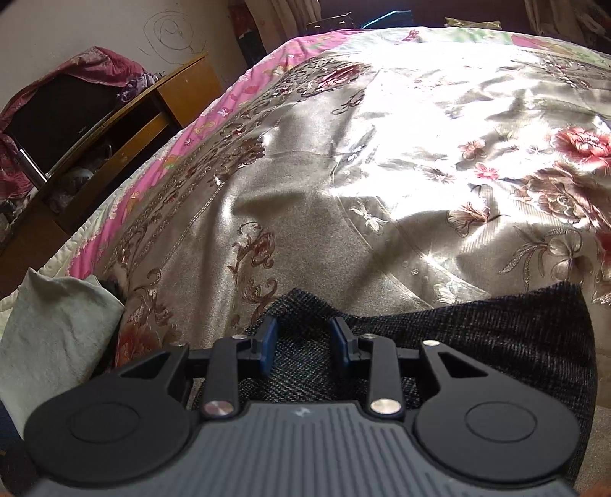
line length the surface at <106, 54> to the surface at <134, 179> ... 1.139 m
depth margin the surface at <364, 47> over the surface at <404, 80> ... 0.239 m
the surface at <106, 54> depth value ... 0.955 m
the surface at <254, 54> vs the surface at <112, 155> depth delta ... 0.937 m
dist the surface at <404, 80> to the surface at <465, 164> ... 0.260 m
